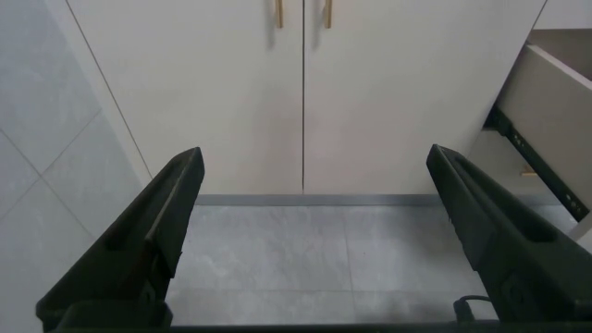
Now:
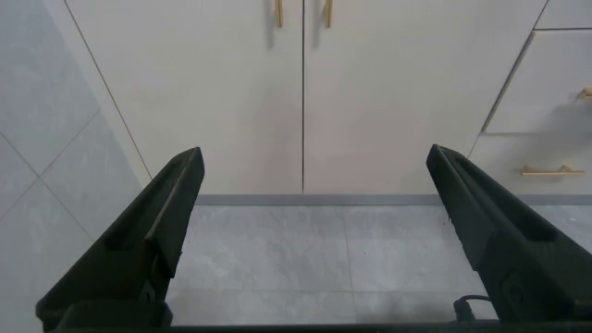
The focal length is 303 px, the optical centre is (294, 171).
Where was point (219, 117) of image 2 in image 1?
[220, 117]
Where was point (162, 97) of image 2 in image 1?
[163, 97]
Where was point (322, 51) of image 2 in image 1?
[322, 51]
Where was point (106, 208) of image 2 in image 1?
[107, 207]
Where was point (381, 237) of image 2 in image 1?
[381, 237]
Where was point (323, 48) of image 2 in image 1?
[323, 48]
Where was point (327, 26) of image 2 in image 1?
[328, 26]
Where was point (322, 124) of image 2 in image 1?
[322, 124]
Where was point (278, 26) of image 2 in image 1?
[279, 26]
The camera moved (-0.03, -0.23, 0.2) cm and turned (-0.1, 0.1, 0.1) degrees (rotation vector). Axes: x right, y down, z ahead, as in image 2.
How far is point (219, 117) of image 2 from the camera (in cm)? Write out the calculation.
Match in image 1: (220, 117)
Lens distortion: small
With the camera's turn undone = (220, 117) rotated by (0.1, -0.1, -0.1) degrees = (219, 117)
Parallax in x = 219 - 219 = 0 px, too small to triangulate
Depth ≈ 69.9 cm
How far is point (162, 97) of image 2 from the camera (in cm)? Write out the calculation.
Match in image 1: (163, 97)
Lens distortion: small
With the camera's turn undone = (163, 97) rotated by (0.1, -0.1, -0.1) degrees = (162, 97)
Parallax in x = 162 - 162 = 0 px, too small to triangulate
Depth ≈ 65.8 cm
